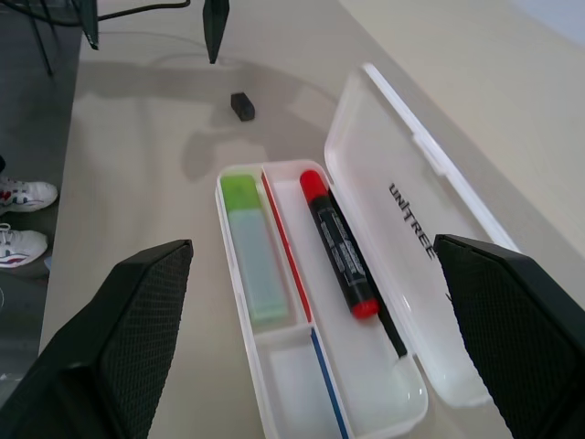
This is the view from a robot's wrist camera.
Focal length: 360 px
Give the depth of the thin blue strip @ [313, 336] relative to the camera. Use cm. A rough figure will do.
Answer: approx. 21 cm
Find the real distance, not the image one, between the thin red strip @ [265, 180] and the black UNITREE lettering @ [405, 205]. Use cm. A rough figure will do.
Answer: approx. 11 cm
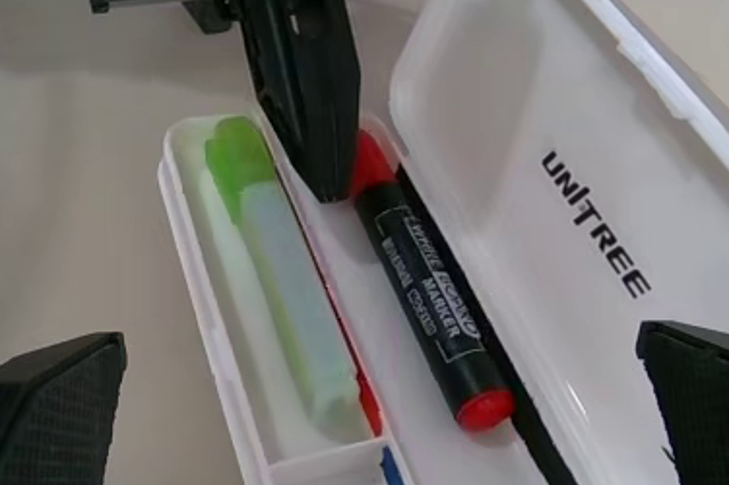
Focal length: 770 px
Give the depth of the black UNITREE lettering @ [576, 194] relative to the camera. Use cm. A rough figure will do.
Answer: approx. 21 cm
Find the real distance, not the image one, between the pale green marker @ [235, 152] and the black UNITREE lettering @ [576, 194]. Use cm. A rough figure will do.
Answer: approx. 12 cm
